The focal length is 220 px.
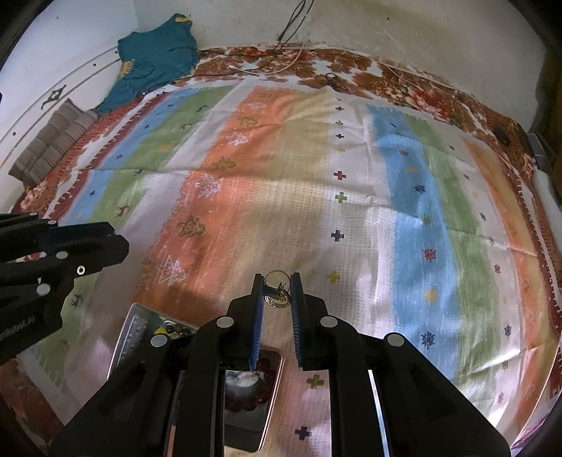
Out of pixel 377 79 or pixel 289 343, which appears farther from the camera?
pixel 377 79

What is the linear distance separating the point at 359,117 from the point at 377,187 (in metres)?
0.230

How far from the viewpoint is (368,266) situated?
23.9cm

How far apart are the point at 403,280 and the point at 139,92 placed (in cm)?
94.3

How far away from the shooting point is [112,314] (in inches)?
7.53

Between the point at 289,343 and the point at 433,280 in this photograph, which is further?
the point at 433,280

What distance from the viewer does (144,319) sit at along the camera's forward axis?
0.542ft

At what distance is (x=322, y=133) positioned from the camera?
38.6 centimetres

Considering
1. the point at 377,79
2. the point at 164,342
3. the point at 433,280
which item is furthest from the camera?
the point at 377,79

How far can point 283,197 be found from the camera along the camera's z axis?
29.6 centimetres

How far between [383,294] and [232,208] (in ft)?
0.732

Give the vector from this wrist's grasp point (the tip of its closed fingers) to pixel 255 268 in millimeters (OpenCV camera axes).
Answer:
(-30, 8, 117)

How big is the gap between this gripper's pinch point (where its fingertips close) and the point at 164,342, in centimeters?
8.0

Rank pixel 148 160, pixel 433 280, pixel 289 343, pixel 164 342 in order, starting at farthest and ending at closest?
pixel 148 160 → pixel 433 280 → pixel 289 343 → pixel 164 342

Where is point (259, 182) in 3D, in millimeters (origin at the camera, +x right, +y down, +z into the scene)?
(-30, -67, 300)

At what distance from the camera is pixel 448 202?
0.304 meters

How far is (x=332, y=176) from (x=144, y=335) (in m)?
0.325

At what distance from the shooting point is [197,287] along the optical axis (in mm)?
232

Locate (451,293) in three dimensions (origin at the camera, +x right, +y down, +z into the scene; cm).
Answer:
(23.6, 8.7, 21.9)

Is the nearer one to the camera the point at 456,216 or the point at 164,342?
the point at 164,342

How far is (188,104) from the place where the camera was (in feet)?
1.537

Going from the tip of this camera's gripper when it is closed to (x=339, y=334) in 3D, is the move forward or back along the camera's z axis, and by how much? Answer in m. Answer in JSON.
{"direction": "back", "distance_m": 0.058}

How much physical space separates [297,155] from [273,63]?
0.549 meters

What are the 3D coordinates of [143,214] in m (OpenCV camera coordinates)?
(-0.205, -0.023, 0.276)

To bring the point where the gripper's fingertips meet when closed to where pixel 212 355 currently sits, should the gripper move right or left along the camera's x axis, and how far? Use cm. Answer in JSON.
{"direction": "left", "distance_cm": 2.4}

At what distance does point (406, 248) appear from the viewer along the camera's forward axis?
0.255 m

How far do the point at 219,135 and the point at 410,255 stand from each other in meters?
0.386
